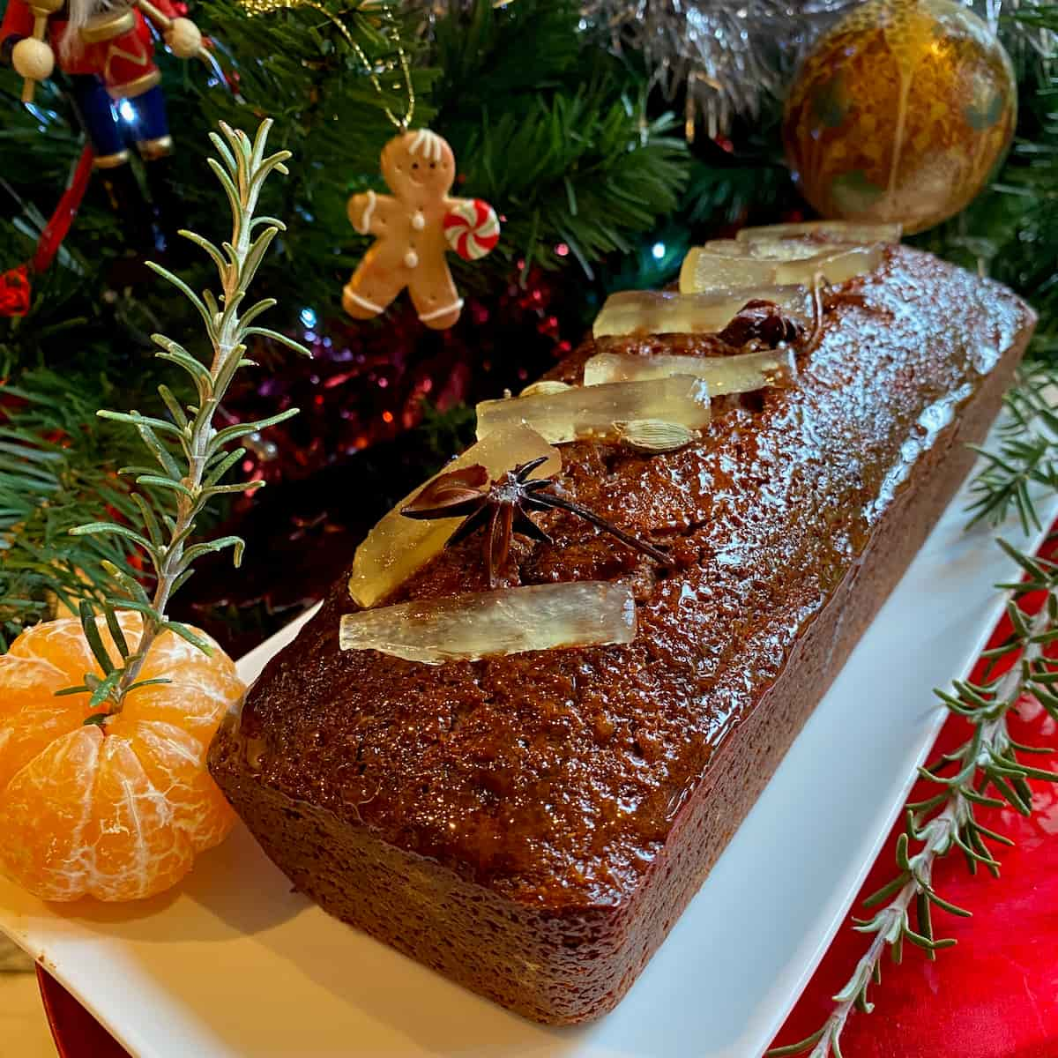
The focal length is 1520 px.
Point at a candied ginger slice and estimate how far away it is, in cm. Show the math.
Pixel: (495, 623)
Edges: (339, 636), (635, 610)
Size in the image = √((635 − 339)² + (636 − 610)²) = 297 px
Real size ≈ 6.3 cm
Distance = focal length × real size / size in the image = 1520 × 6.3 / 297 = 32.2 cm
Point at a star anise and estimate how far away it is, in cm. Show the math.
Pixel: (504, 509)
Edges: (416, 496), (667, 557)
Size in the image = √((667 − 416)² + (557 − 496)²) = 258 px
Real size ≈ 5.7 cm
Distance = focal length × real size / size in the image = 1520 × 5.7 / 258 = 33.6 cm
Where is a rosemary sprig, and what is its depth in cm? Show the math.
Pixel: (187, 429)
Edges: (99, 721), (268, 121)
Size in the image = √((268 − 99)² + (721 − 121)²) = 623 px
Real size ≈ 12.5 cm
Distance = focal length × real size / size in the image = 1520 × 12.5 / 623 = 30.5 cm
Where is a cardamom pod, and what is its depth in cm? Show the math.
Pixel: (652, 435)
Edges: (617, 432), (693, 438)
Size in the image = √((693 − 617)² + (438 − 432)²) = 76 px
Real size ≈ 1.8 cm
Distance = focal length × real size / size in the image = 1520 × 1.8 / 76 = 36.0 cm
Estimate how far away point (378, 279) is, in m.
0.407
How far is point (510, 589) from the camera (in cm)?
32.6
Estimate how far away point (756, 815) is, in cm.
36.0
